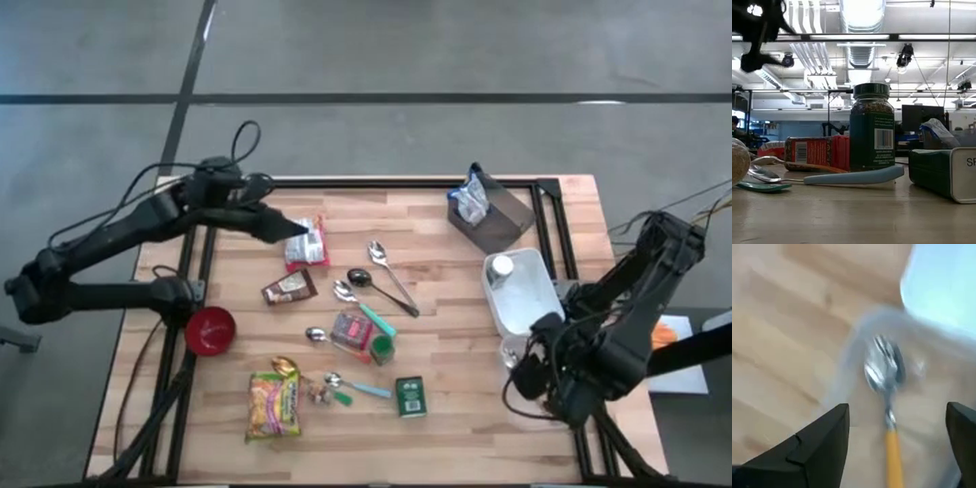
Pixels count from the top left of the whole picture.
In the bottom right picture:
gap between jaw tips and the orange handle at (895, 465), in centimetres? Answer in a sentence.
The distance from the fingertips to the orange handle at (895, 465) is 17 centimetres.
